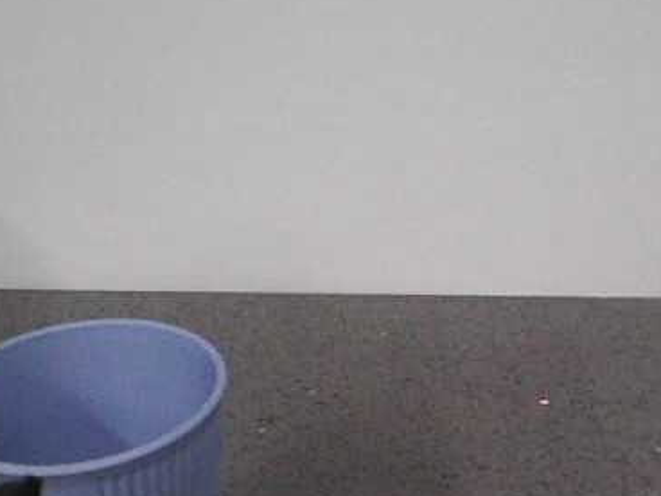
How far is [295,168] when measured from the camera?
53.8cm

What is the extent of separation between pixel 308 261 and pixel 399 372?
121mm

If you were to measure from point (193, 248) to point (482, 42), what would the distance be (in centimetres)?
21.7

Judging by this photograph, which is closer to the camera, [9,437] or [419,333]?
[9,437]

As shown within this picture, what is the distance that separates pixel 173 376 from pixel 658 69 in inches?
12.97

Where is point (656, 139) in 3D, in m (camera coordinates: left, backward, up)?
(-0.187, -0.499, 0.062)

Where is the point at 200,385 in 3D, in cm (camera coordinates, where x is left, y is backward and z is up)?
(4.2, -28.8, -4.5)

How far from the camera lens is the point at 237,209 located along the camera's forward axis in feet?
1.805

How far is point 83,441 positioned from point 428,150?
28.4 centimetres

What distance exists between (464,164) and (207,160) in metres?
0.154

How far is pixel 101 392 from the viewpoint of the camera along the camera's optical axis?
11.99 inches

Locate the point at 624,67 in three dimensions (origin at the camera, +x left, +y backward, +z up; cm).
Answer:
(-16.2, -48.4, 9.9)

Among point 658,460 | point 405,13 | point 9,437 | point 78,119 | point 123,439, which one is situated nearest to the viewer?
point 9,437

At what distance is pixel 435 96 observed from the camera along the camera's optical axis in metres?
0.503

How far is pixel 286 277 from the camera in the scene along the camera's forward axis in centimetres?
56.8

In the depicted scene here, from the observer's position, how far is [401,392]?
17.84 inches

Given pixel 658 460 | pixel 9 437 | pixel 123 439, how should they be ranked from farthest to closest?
pixel 658 460, pixel 123 439, pixel 9 437

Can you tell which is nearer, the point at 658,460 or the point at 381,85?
the point at 658,460

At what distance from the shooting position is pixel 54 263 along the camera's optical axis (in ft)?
1.854

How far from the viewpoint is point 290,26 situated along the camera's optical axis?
507 millimetres

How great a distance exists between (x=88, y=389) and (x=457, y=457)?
179 millimetres

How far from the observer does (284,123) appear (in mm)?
527
